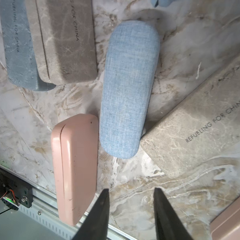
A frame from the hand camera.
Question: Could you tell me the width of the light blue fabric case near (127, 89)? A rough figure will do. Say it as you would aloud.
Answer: Six centimetres

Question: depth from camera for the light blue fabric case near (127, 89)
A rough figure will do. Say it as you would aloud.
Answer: Fifteen centimetres

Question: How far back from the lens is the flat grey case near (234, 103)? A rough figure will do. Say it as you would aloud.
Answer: Thirteen centimetres

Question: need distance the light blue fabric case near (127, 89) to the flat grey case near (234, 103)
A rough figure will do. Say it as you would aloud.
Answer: Eleven centimetres

